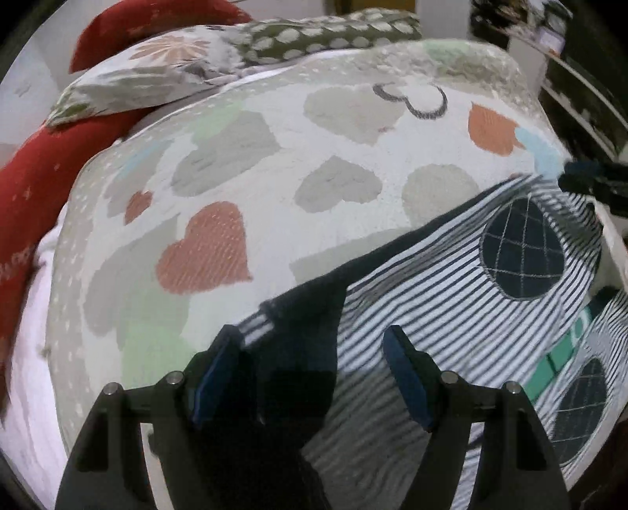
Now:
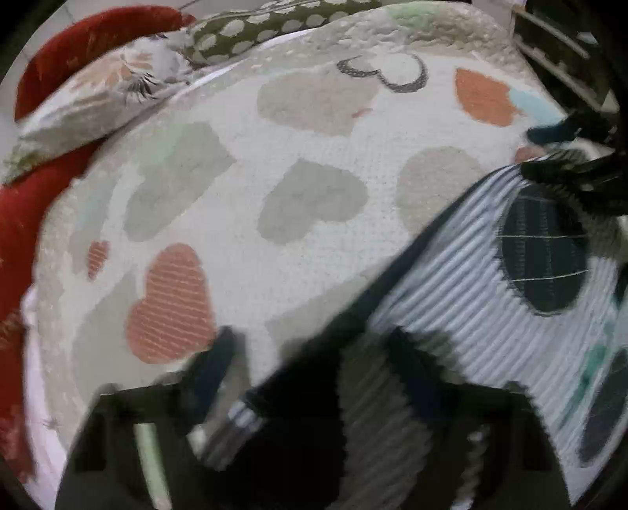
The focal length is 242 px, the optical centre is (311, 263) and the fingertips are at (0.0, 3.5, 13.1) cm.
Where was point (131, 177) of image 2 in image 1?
[183, 144]
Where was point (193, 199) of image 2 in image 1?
[242, 170]
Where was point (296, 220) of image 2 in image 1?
[325, 197]
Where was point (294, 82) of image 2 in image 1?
[336, 95]
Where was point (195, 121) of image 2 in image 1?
[247, 109]
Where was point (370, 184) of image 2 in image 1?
[384, 181]
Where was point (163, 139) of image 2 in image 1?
[216, 119]
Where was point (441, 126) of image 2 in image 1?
[449, 148]
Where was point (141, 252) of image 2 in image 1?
[185, 204]
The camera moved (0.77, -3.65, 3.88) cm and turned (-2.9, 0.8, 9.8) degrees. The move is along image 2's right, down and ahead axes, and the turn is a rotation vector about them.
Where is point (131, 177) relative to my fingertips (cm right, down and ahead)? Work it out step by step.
Match in image 1: (183, 144)
Lens distortion: too large to triangulate
Depth by eye ≈ 19.8 cm
Right of the camera ≈ -19.8 cm
Down from the camera ≈ -9.4 cm
From the fingertips = (right, down, depth) - fingertips = (-19.8, -9.4, 19.8) - (0.0, 3.5, 13.1) = (-19.8, -12.9, 6.7) cm
Would closing now pinch that exact spot? no
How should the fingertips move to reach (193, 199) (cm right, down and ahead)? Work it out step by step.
Match in image 1: (242, 170)
Lens distortion: large, but it has little effect on this depth
With the camera's turn undone = (242, 170) rotated by (2.9, -0.8, -9.8) degrees = (221, 169)
Disparity in y = 169 - 199 = -30 px
Pixels from centre = 169 - 263 = -94 px
Depth = (focal length · move down - pixels from centre · move ahead) / disparity = (242 · (-3.65) - (-94) · 3.88) / (-30) = (-883.3 - (-364.72)) / (-30) = -518.58 / (-30) = 17.3 cm
Right of the camera ≈ -9.5 cm
Down from the camera ≈ -5.2 cm
From the fingertips = (right, down, depth) - fingertips = (-9.5, -5.2, 17.3) - (0.0, 3.5, 13.1) = (-9.5, -8.7, 4.2) cm
Would closing now pinch that exact spot? no
